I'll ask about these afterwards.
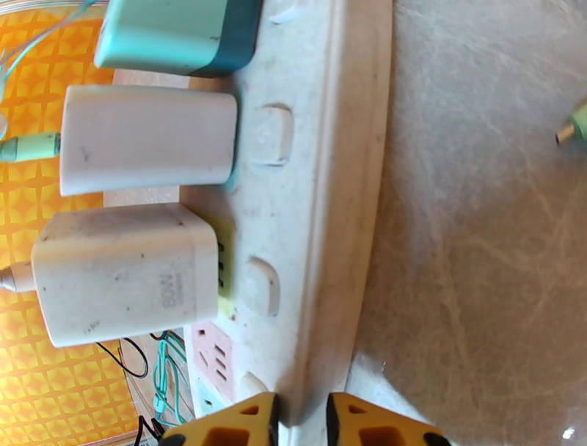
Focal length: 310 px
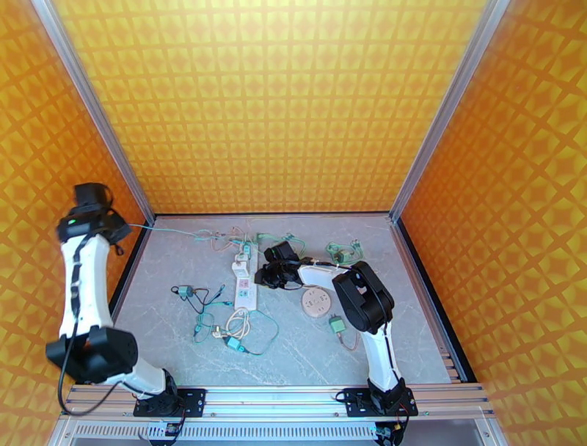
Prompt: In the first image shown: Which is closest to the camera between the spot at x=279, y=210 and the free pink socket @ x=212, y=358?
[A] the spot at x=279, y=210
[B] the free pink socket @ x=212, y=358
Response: A

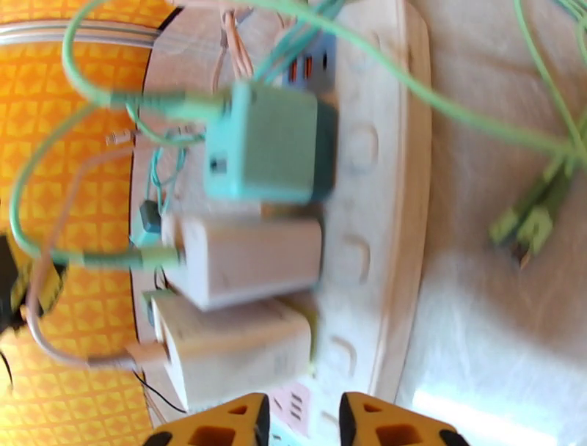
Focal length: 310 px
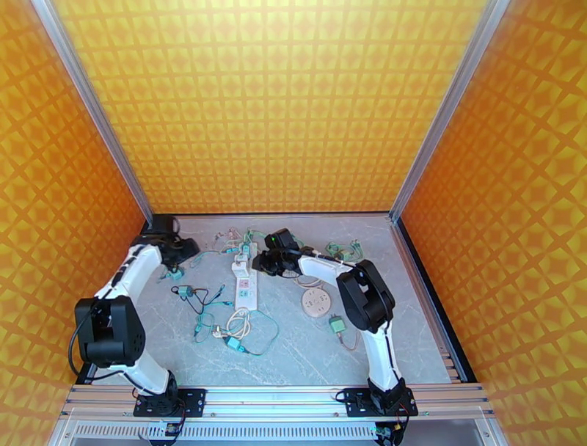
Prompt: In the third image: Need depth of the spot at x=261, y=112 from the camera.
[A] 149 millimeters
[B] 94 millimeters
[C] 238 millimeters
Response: B

